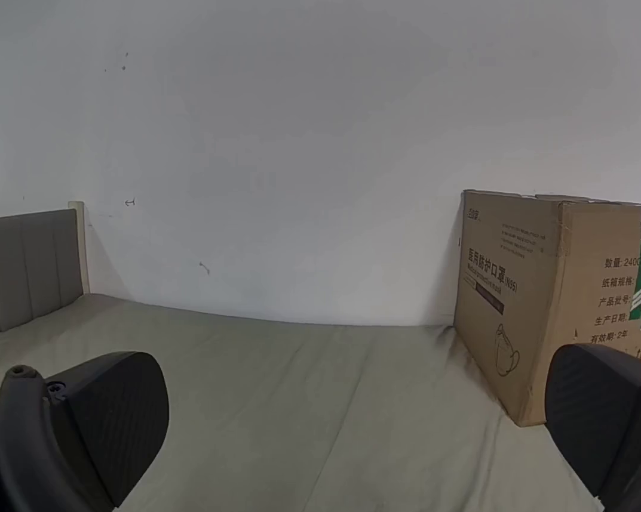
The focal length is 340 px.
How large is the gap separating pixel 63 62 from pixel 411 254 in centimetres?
174.0

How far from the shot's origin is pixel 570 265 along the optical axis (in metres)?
0.523

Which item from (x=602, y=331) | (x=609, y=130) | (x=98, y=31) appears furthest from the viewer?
(x=98, y=31)

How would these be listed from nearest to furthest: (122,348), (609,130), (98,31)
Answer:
1. (122,348)
2. (609,130)
3. (98,31)

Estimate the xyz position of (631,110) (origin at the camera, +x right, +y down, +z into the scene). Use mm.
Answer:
(1328, -556, 935)

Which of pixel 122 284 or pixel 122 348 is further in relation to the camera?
pixel 122 284

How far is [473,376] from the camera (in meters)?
0.836

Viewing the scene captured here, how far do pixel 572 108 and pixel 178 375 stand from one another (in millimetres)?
1589

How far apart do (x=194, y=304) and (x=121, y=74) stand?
38.10 inches

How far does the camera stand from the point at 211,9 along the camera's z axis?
40.19 inches

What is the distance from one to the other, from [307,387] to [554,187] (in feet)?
3.589

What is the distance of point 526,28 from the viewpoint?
3.029 feet

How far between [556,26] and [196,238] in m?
1.643

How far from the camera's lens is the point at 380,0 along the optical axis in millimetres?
964

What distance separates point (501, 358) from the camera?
2.468 feet

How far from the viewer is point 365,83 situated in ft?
3.422

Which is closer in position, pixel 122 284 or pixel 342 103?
pixel 342 103

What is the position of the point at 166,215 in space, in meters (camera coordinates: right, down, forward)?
(-0.584, -0.135, 1.204)

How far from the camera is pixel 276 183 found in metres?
1.146

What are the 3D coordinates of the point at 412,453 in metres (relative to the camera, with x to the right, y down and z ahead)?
(0.163, 0.388, 0.578)

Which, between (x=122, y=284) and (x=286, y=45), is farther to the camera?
(x=122, y=284)

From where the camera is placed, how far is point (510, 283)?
2.394 ft

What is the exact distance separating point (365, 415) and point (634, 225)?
0.697 m
